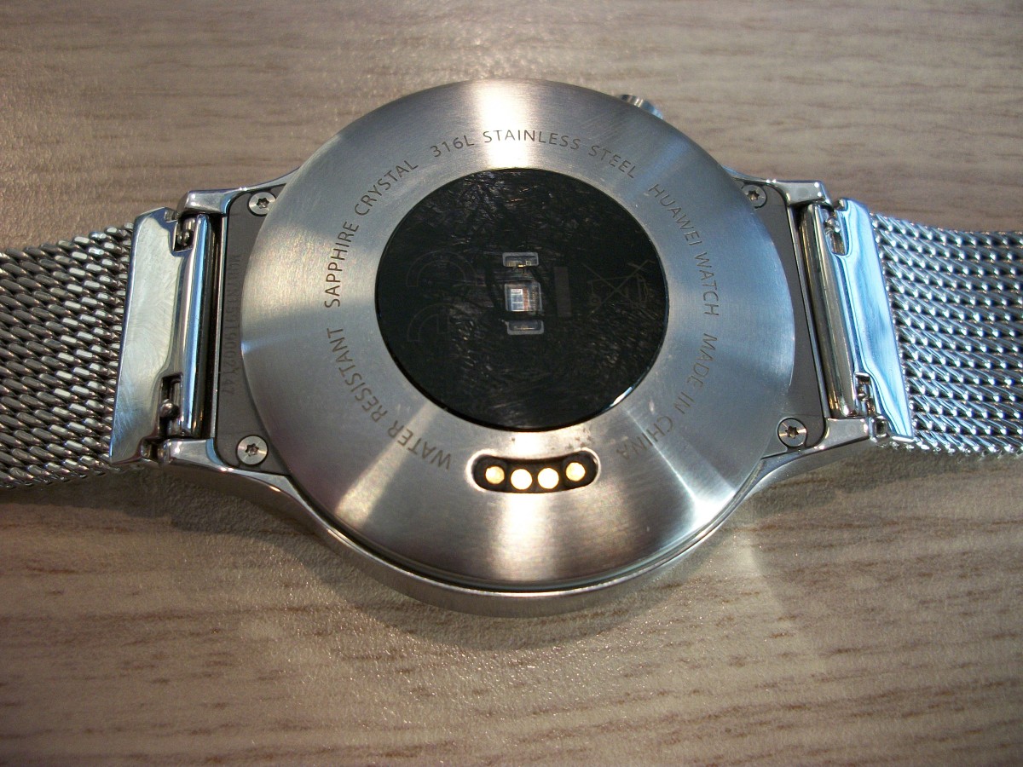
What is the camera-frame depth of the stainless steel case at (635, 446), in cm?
7.8
